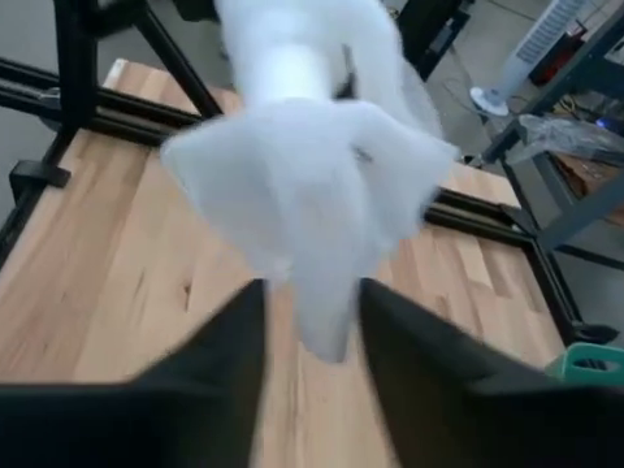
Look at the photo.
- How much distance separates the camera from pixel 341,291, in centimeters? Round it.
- 10 centimeters.
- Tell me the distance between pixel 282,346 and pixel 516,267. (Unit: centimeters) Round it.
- 44 centimeters.
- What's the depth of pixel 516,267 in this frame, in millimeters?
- 702 millimeters.
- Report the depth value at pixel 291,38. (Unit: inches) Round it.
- 4 inches.
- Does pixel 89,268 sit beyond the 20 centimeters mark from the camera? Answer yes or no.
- Yes.
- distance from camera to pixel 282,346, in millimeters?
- 456 millimeters.
